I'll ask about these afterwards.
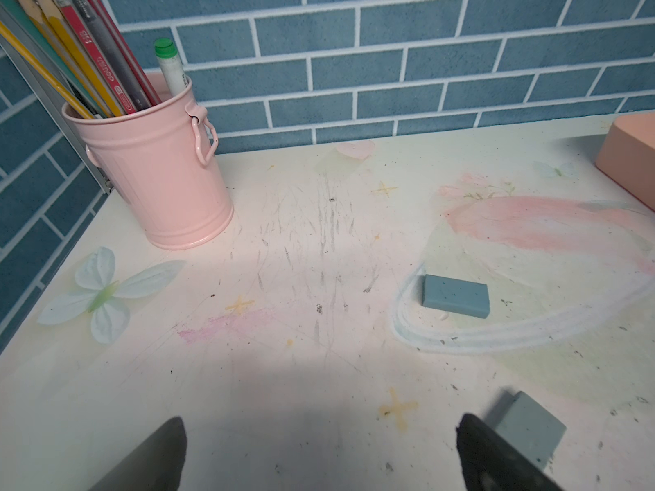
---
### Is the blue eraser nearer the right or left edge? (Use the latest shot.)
right

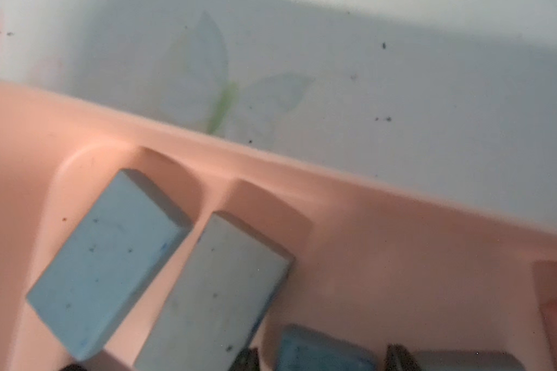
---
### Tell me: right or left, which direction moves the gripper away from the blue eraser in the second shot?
right

